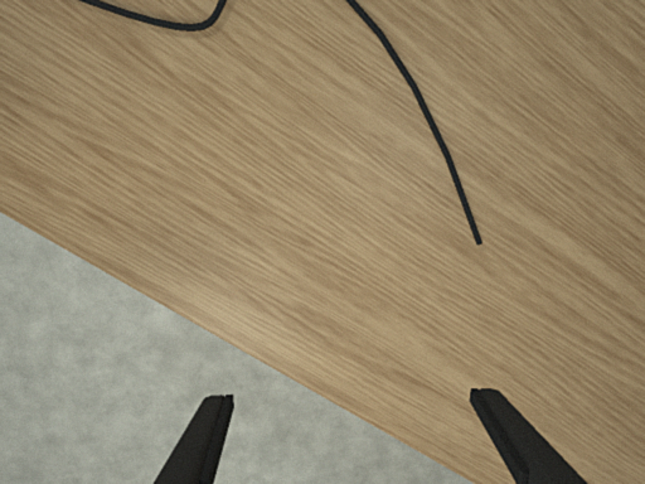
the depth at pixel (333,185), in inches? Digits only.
13.5
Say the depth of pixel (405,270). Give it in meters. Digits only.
0.363
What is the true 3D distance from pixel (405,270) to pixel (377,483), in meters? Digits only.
1.076
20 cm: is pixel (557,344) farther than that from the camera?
Yep
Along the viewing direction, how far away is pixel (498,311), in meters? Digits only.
0.376
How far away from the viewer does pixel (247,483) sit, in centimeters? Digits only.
119.0
